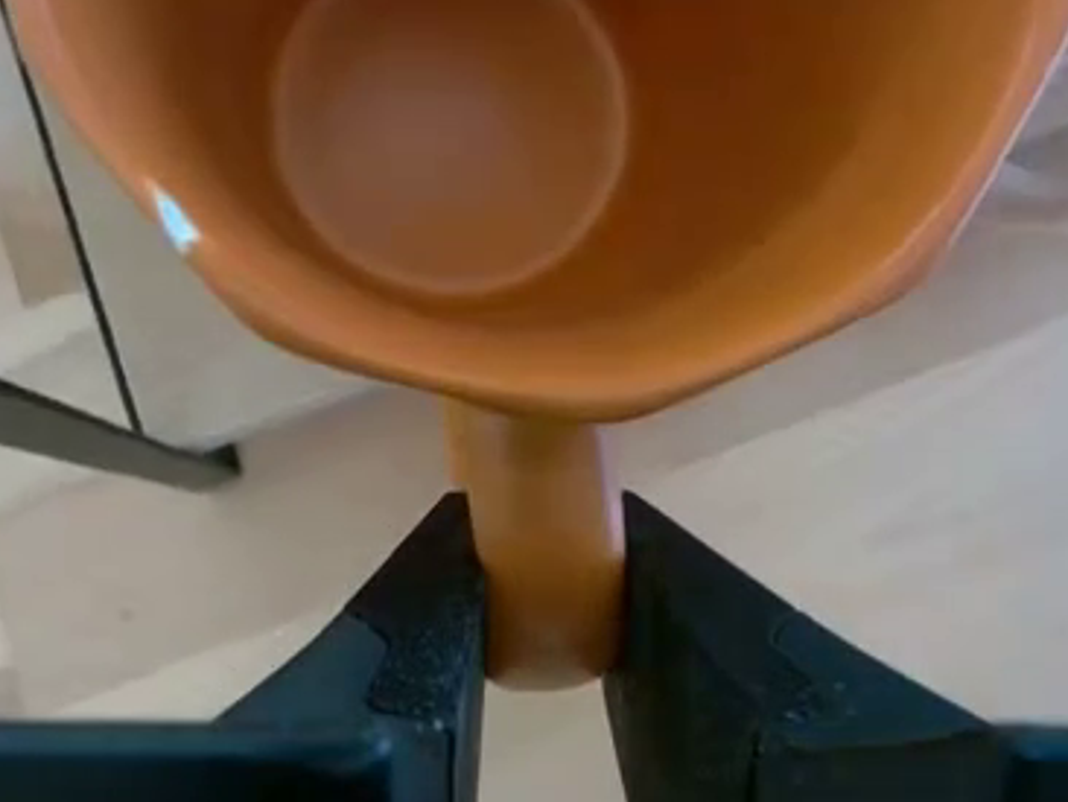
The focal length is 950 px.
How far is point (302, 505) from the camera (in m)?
0.223
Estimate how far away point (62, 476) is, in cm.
22.5
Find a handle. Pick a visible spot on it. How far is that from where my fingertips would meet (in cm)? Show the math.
Where the fingertips would meet: at (533, 527), depth ≈ 11.0 cm
Handle: at (526, 459), depth ≈ 9.0 cm
Ahead = object depth - fingertip depth = 9.0 - 11.0 = -2.0 cm
Right of the fingertips ≈ -0.2 cm
Down from the fingertips ≈ -1.0 cm
Straight-line distance = sqrt(ahead^2 + right^2 + down^2) = sqrt((-2.0)^2 + (-0.2)^2 + (-1.0)^2) = 2.2 cm
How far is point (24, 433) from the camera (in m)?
0.126
